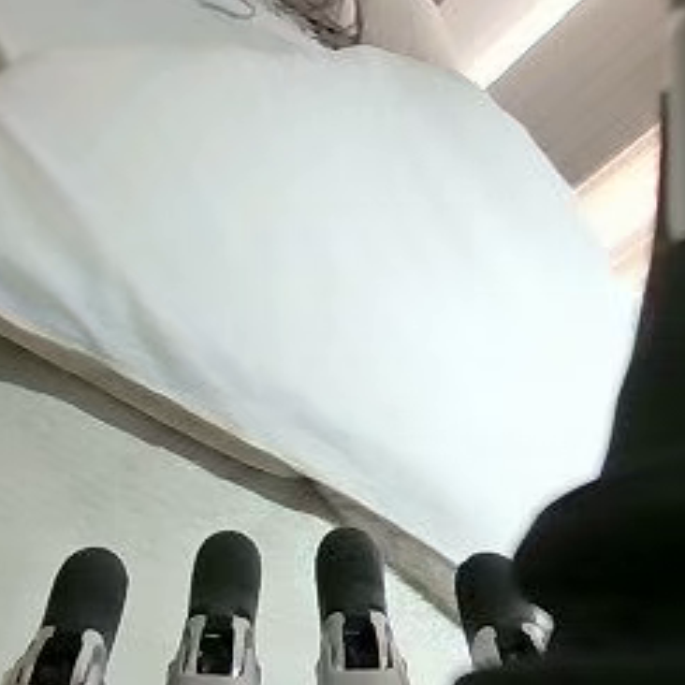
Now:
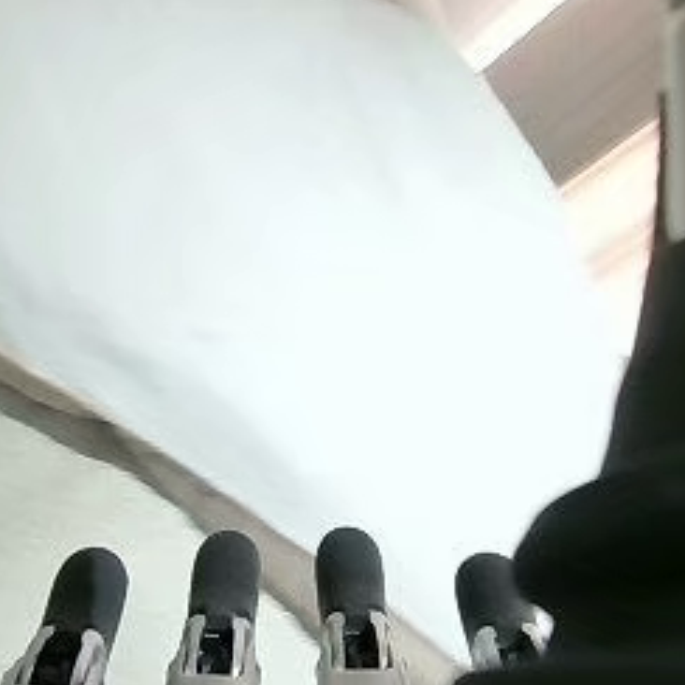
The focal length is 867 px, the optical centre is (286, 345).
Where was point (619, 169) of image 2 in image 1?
[622, 178]
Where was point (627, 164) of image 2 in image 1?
[630, 173]
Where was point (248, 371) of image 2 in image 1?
[416, 429]
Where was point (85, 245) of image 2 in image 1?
[279, 334]
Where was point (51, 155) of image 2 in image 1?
[238, 259]
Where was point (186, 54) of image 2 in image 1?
[307, 149]
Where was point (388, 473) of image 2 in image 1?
[530, 505]
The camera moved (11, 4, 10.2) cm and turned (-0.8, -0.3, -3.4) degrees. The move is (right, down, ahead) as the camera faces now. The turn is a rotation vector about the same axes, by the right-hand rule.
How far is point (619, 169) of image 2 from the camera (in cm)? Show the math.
Match in image 1: (622, 178)
Lens distortion: small
Corrected for the turn = (622, 178) rotated by (0.8, 0.3, 3.4) degrees = (638, 186)
Disparity in x = 638 - 619 = 19 px
Pixels from centre = 638 - 286 = 352 px
Depth = (focal length · move right - pixels from centre · move ahead) / disparity = (867 · 11 - 352 · 10.2) / 19 = (9537 - 3590.4) / 19 = 5946.6 / 19 = 313.0 cm
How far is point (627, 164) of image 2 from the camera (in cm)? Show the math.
Match in image 1: (630, 173)
Lens distortion: small
Corrected for the turn = (630, 173) rotated by (0.8, 0.3, 3.4) degrees = (646, 181)
Disparity in x = 646 - 627 = 19 px
Pixels from centre = 646 - 286 = 360 px
Depth = (focal length · move right - pixels from centre · move ahead) / disparity = (867 · 11 - 360 · 10.2) / 19 = (9537 - 3672) / 19 = 5865 / 19 = 308.7 cm
